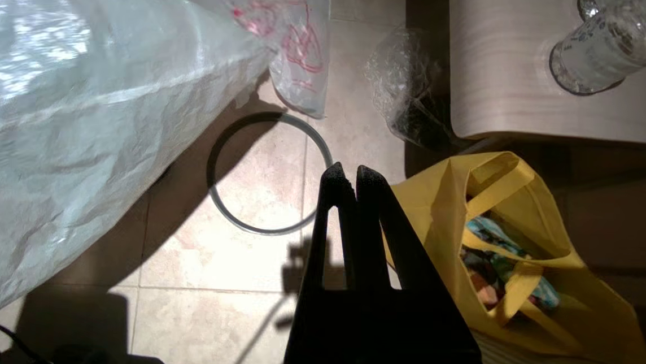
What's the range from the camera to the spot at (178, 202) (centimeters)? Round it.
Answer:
Approx. 71 cm
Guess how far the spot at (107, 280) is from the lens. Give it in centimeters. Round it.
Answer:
Approx. 67 cm
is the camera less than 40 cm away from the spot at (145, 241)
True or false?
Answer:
False
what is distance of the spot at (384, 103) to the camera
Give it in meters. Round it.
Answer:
Approx. 0.78 m
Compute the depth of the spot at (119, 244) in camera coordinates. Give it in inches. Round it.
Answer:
Approx. 27 in
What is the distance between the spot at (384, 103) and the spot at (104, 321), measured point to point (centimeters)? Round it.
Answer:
Approx. 69 cm
